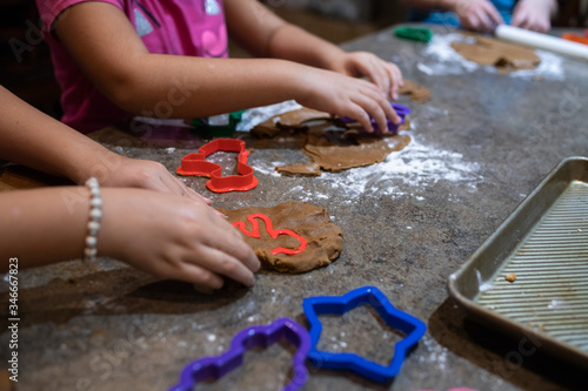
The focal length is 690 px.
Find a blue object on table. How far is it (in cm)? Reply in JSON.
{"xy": [352, 358], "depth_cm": 46.3}
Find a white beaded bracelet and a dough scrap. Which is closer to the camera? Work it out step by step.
White beaded bracelet: pixel (93, 220), depth: about 47.9 cm
Dough scrap: pixel (332, 143), depth: about 73.5 cm
Compare the depths: 47.9 < 73.5
Answer: white beaded bracelet
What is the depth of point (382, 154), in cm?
71.8
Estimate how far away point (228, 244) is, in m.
0.499
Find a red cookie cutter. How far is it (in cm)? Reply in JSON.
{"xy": [216, 170], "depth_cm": 64.9}
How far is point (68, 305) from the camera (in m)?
0.493
